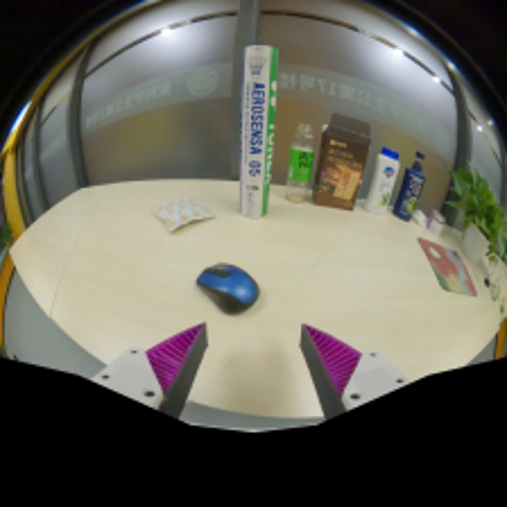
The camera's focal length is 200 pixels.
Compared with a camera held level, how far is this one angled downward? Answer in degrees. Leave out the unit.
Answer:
41
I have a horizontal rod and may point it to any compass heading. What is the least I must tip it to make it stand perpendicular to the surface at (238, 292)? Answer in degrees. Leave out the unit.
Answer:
68
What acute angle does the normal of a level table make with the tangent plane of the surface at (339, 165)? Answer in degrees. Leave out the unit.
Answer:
0
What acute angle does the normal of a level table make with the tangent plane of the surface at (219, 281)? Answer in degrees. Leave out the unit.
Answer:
68
